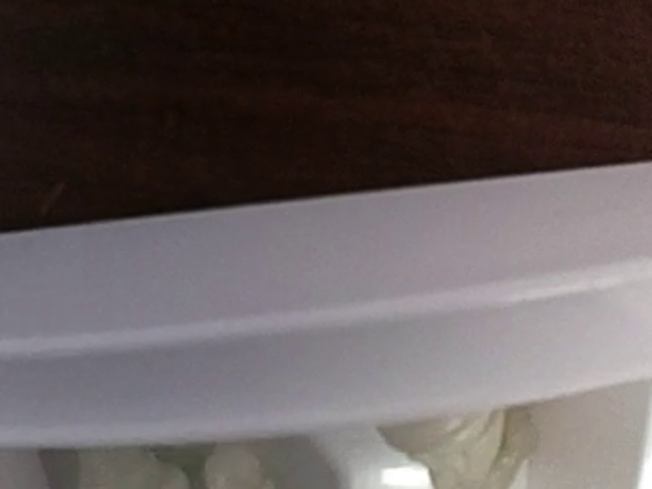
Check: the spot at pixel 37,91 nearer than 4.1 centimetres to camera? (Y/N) N
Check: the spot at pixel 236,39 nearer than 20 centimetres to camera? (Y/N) Y
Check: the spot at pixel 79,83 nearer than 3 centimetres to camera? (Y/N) N
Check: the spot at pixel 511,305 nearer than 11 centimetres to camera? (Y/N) Y
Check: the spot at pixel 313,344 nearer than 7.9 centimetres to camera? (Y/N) Y
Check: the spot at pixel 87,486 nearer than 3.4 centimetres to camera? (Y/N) N
